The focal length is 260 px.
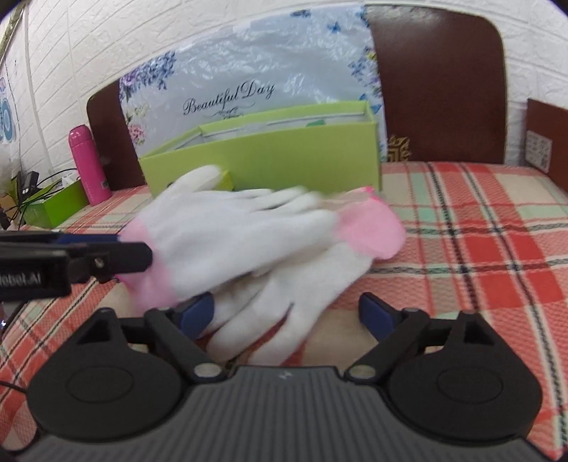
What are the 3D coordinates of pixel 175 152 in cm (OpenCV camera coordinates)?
(-12.0, -8.6, 26.2)

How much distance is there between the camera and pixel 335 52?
0.302m

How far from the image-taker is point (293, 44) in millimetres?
308

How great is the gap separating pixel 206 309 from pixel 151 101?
453mm

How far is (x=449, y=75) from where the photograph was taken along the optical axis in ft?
0.878

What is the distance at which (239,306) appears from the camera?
0.139 metres

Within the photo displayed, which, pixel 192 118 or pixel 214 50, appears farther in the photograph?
pixel 192 118

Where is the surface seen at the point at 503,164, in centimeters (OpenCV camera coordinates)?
(34.4, -10.6, 30.0)

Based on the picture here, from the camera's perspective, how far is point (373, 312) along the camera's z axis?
0.379 feet

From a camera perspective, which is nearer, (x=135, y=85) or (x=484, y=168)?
(x=484, y=168)

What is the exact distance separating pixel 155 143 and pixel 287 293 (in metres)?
0.455

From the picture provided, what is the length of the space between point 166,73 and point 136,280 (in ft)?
1.329

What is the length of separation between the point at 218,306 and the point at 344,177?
0.164 meters

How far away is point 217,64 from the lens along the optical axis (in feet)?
1.141

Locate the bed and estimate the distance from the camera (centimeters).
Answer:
[479,231], 19.1 centimeters

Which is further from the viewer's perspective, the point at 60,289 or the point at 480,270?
the point at 480,270

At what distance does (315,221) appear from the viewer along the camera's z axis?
142mm

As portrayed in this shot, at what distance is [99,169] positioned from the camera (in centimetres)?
49.4
